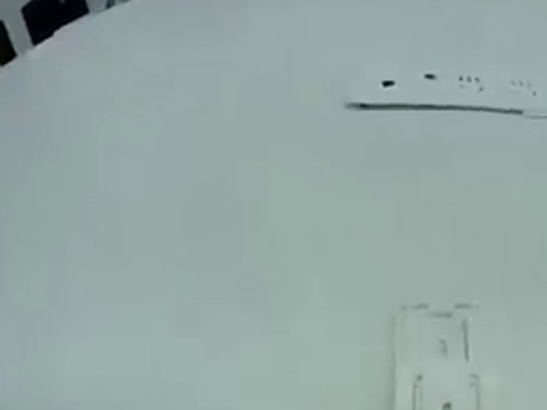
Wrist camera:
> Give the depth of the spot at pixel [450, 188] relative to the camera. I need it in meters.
0.193
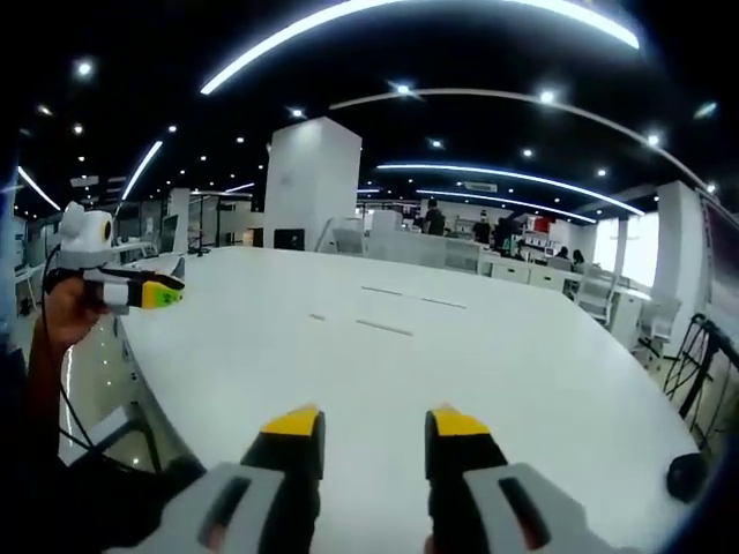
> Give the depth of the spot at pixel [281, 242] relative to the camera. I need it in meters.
2.856
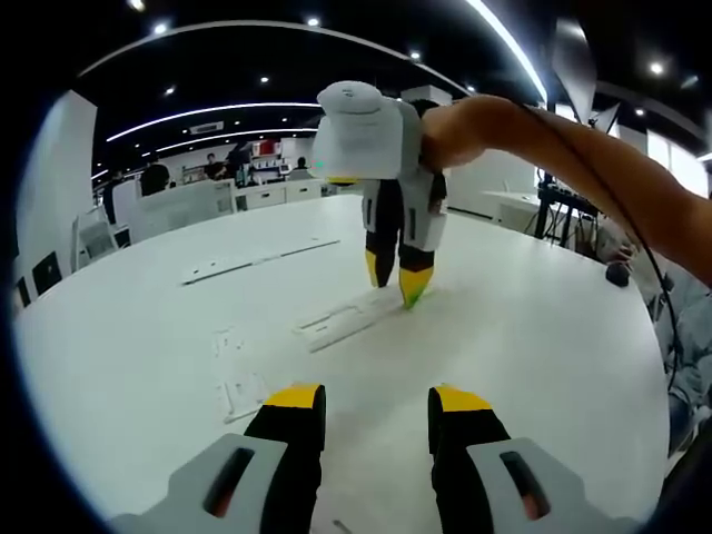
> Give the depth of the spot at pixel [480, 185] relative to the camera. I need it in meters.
4.401
